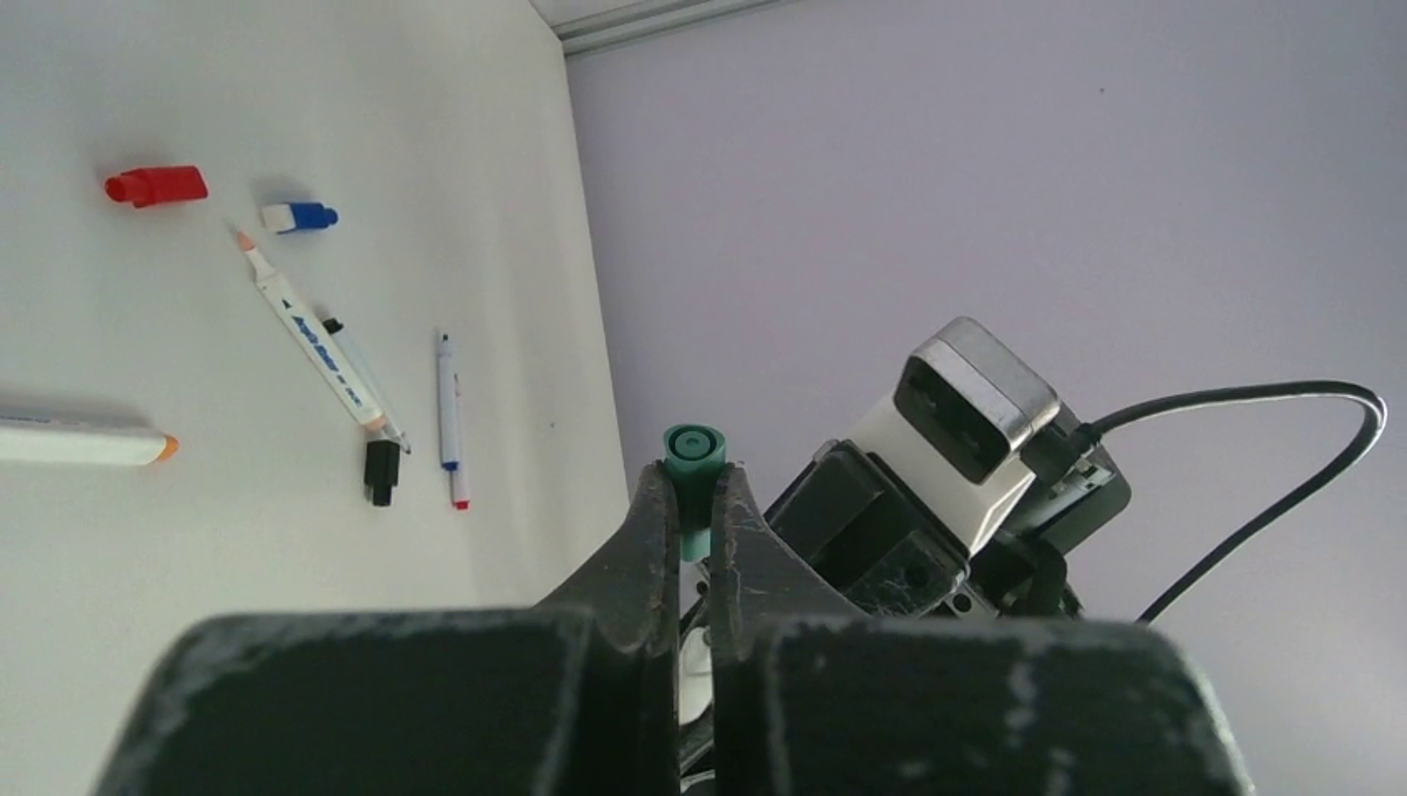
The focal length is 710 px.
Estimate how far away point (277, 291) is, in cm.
31.7
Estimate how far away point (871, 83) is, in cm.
77.9
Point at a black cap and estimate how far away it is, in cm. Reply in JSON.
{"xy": [382, 473], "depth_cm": 36.5}
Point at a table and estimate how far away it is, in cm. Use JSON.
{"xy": [201, 564], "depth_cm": 26.6}
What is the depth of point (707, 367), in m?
0.812
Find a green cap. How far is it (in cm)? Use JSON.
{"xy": [696, 445], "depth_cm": 13.7}
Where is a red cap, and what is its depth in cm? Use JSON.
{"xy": [156, 184], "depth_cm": 26.2}
